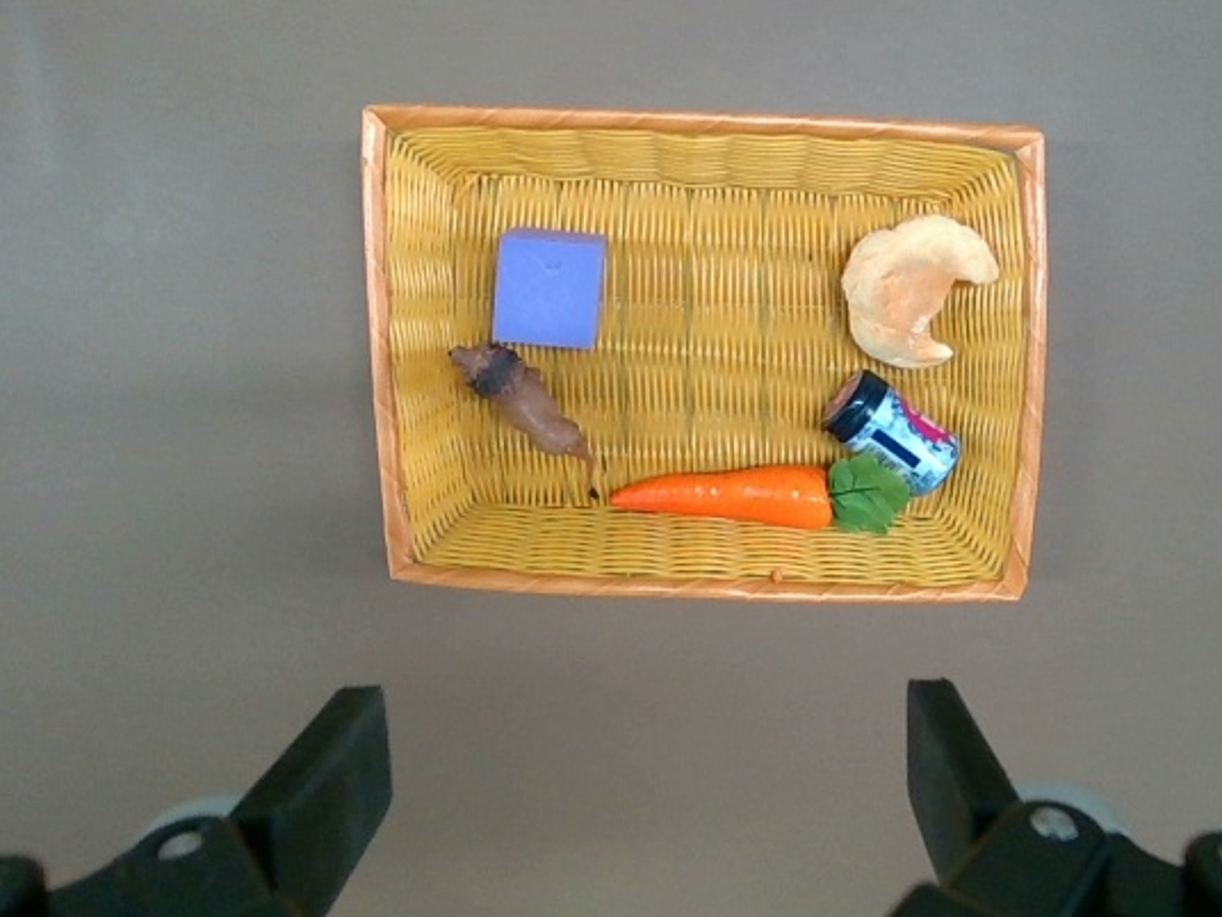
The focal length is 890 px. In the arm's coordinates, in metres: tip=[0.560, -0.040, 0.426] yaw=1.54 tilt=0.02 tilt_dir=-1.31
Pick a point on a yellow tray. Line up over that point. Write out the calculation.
Yellow tray: pixel (705, 119)
Where the gripper would land: (702, 386)
Error right in the picture: about 0.006 m
Error up in the picture: about 0.158 m
Picture right, in the arm's axes = (cos(yaw), sin(yaw)) = (cos(1.54), sin(1.54)) = (0.031, 1.000)
Picture up, in the arm's axes = (-sin(yaw), cos(yaw)) = (-1.000, 0.031)
Move = error right * picture right + error up * picture up = 0.006 * (0.031, 1.000) + 0.158 * (-1.000, 0.031) = (-0.158, 0.011) m
New position = tip + move = (0.560, -0.040) + (-0.158, 0.011) = (0.402, -0.029) m
Length of the move = sqrt((-0.158)^2 + 0.011^2) = 0.158 m
Lined up before moving (within 0.02 m)? 0.158 >= 0.02, so no
